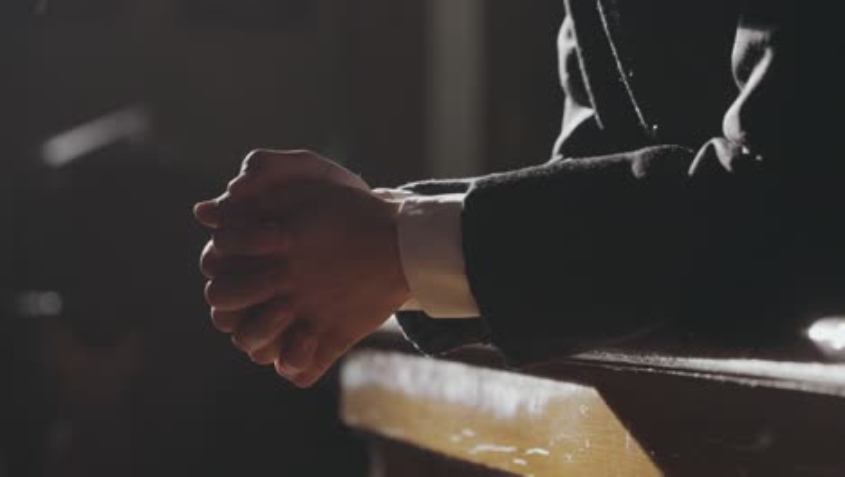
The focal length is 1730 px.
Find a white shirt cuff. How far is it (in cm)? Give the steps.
Position in the image: (434, 253)
Opposite edges: (417, 196), (450, 317)
Size in pixels = √((450 - 417)² + (317 - 196)²) = 125 px
Physical size ≈ 7.0 cm
Distance from the camera = focal length · physical size / size in pixels = 1730 · 7.0 / 125 = 96.9 cm
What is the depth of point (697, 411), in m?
0.930
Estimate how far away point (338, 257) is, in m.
0.959
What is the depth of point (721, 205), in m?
0.923
